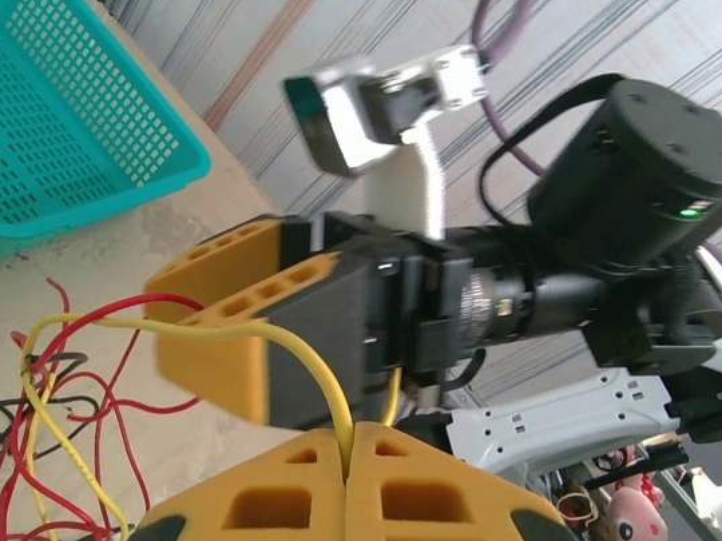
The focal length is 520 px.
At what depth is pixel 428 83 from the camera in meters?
0.185

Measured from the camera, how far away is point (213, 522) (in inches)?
2.44

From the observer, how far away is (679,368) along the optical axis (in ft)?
0.865

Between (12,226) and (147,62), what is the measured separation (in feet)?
1.615

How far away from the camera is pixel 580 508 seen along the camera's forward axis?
2.734ft

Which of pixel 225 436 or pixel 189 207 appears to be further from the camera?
pixel 189 207

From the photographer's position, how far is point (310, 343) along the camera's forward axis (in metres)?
0.158

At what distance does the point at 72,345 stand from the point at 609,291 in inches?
17.27

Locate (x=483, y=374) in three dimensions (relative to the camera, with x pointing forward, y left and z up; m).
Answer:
(0.852, -0.196, -0.168)

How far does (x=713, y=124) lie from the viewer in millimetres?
203

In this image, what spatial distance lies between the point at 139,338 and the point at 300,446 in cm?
48.0

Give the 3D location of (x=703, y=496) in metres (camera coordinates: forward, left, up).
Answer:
(1.234, -0.788, -0.519)

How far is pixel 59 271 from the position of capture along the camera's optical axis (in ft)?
1.605

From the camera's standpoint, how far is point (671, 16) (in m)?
0.580

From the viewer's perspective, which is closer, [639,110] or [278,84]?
[639,110]

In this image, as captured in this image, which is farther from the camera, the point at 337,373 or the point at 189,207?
the point at 189,207

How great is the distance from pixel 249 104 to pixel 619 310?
689mm
